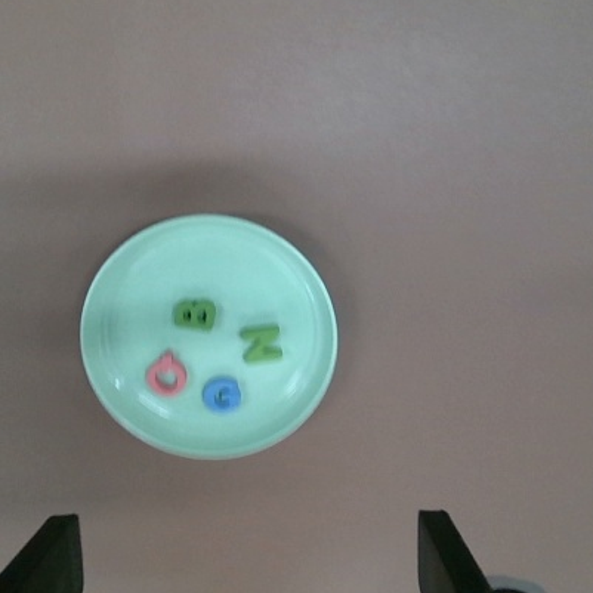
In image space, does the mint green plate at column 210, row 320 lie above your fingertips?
Yes.
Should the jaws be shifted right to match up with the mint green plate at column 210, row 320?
No
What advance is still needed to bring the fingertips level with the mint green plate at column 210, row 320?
I'd say 30.1 cm.
